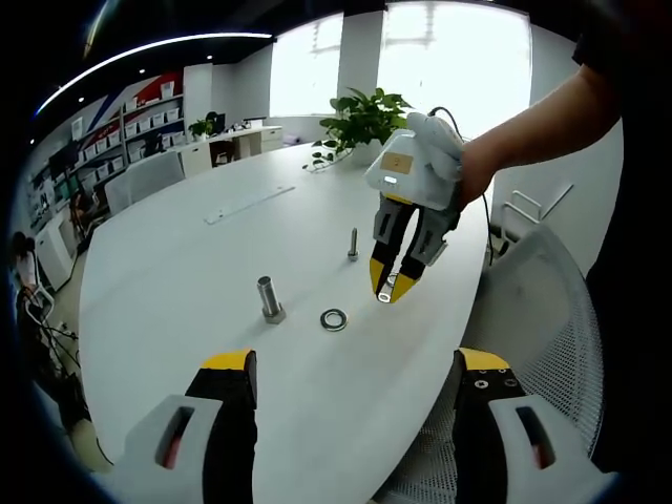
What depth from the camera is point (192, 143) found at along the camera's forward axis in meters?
2.072

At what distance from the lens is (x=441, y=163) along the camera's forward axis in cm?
13.4

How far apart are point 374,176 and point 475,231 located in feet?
1.528

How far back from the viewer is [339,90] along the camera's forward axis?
2.600 metres

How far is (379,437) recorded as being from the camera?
0.166 metres

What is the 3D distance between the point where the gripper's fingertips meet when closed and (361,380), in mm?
130

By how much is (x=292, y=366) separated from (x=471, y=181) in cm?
27.8

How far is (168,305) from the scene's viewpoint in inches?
10.56

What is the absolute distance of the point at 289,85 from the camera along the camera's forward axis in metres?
2.943

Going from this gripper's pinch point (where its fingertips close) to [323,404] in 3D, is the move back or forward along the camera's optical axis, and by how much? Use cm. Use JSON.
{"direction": "forward", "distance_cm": 7.8}

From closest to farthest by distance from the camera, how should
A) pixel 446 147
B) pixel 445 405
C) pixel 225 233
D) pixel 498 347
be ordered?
pixel 446 147, pixel 445 405, pixel 498 347, pixel 225 233

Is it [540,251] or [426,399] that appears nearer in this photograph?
[426,399]

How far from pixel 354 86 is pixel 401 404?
3.418 meters

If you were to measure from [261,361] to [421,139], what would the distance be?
0.894 feet

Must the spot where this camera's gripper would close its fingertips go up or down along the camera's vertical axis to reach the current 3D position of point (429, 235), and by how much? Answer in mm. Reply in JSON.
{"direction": "up", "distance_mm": 80}

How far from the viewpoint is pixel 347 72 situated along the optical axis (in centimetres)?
238.5

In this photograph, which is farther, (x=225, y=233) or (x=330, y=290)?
(x=225, y=233)

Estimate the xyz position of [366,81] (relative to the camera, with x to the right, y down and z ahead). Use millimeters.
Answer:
(248, -2403, 2337)

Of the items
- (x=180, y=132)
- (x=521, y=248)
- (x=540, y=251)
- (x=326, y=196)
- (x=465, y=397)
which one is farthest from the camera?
(x=180, y=132)

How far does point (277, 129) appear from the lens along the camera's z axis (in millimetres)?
2924

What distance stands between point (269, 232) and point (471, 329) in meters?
0.422

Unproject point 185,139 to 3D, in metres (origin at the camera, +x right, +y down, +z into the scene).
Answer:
(-3.035, -2.192, 2.856)

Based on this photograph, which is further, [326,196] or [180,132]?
[180,132]

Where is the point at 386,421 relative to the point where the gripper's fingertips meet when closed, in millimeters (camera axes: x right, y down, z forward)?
(35, 110, 65)

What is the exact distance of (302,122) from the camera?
316.2cm

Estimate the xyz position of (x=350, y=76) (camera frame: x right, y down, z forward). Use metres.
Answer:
(0.019, -2.581, 2.398)

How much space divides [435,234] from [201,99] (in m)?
5.235
